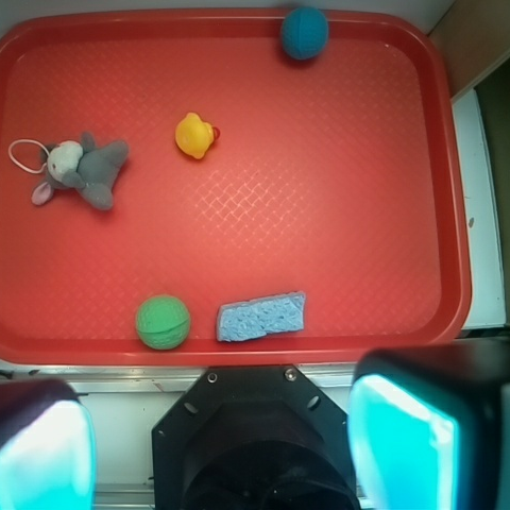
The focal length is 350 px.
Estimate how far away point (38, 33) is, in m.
0.290
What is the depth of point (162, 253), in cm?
28.3
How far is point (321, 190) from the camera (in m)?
0.289
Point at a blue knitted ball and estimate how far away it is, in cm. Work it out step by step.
Location: (304, 31)
Edge pixels: (281, 34), (328, 34)
Size in pixels = 328 - 281 = 47 px
Real size ≈ 3.9 cm
Distance = focal length * real size / size in pixels = 350 * 3.9 / 47 = 29.0 cm
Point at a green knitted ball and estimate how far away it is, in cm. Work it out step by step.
Location: (163, 321)
Edge pixels: (163, 295), (163, 350)
Size in pixels = 350 - 295 = 55 px
Real size ≈ 3.9 cm
Distance = focal length * real size / size in pixels = 350 * 3.9 / 55 = 24.8 cm
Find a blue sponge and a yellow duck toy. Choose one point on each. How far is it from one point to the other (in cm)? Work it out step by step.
Blue sponge: at (260, 317), depth ≈ 25.8 cm
Yellow duck toy: at (194, 136), depth ≈ 26.8 cm
Gap in the image plane ≈ 14.6 cm
Depth gap = 26.8 - 25.8 = 1.0 cm
Distance = sqrt(gap in the image plane^2 + depth gap^2) = sqrt(14.6^2 + 1.0^2) = 14.6 cm
